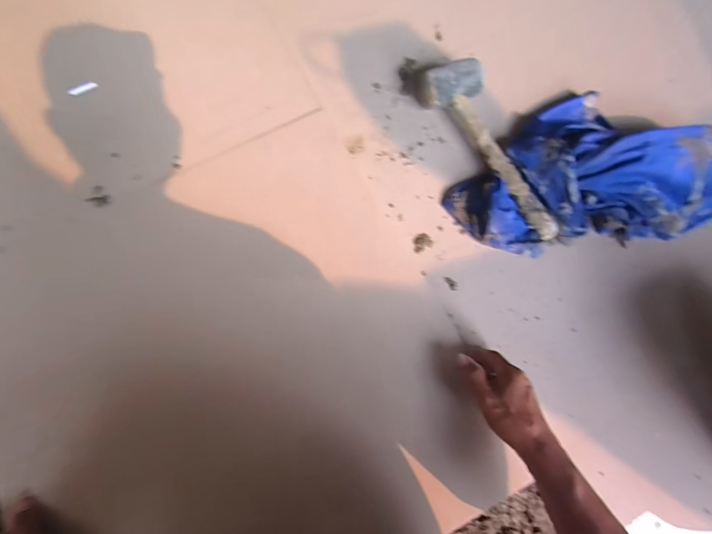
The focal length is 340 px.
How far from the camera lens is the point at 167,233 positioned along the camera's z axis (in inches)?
19.00

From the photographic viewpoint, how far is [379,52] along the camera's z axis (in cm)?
57.8

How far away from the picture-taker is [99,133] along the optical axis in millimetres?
542

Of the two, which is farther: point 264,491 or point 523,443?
point 264,491

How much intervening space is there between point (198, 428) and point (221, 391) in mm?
51

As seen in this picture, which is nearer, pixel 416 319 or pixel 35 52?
pixel 416 319

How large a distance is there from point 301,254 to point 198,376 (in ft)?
0.71

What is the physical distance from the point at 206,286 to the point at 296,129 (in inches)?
11.13

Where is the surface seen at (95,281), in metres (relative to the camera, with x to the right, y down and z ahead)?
(-0.356, 0.019, 0.466)

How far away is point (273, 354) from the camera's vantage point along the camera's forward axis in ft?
1.62

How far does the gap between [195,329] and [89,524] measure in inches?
9.87

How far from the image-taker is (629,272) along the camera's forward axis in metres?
0.48

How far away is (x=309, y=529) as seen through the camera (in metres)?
0.44

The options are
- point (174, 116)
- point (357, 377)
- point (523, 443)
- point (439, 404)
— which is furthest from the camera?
point (174, 116)

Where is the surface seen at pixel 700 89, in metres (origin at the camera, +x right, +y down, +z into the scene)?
(0.564, -0.291, 0.559)

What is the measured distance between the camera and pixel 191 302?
46.8cm

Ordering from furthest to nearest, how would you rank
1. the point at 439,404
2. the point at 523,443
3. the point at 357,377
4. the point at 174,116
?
the point at 174,116 → the point at 357,377 → the point at 439,404 → the point at 523,443

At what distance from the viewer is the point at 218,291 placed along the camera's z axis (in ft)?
1.57

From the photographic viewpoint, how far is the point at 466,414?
426 millimetres

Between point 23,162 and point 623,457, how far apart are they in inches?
36.91

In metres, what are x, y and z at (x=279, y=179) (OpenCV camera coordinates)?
(-0.117, -0.133, 0.518)

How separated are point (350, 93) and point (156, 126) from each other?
31.6cm
